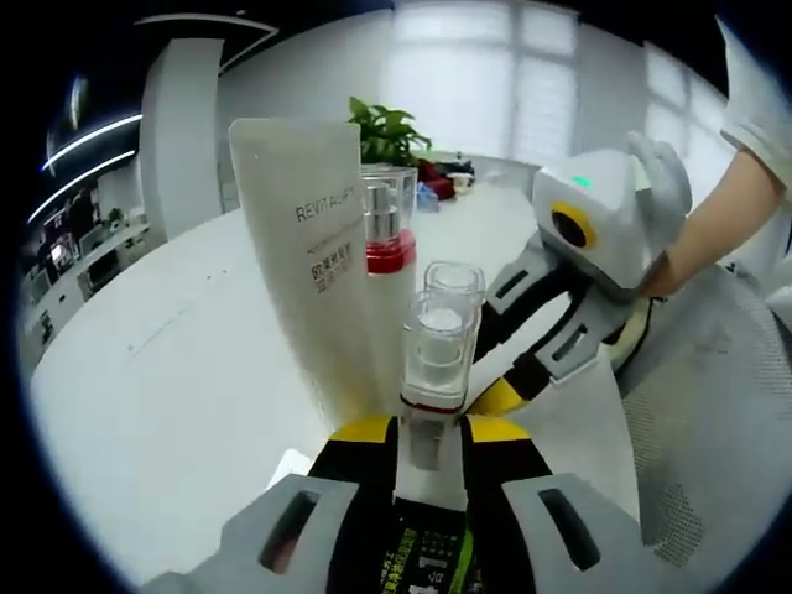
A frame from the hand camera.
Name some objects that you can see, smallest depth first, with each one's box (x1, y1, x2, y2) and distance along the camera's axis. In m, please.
white cosmetic tube: [229, 119, 380, 431]; 0.059 m
green potted plant: [348, 97, 432, 167]; 0.722 m
red cloth: [418, 160, 455, 200]; 0.802 m

